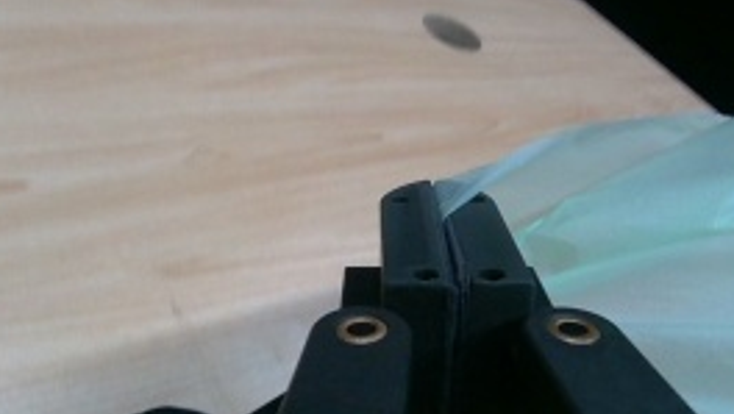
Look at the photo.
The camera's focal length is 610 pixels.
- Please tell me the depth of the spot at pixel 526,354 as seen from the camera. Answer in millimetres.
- 72 mm
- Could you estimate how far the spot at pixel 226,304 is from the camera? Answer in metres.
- 0.224 m
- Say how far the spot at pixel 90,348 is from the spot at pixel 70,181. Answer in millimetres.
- 76 mm
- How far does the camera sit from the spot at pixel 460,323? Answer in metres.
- 0.081 m
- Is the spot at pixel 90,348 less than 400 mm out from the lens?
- Yep
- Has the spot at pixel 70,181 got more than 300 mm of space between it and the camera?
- Nope
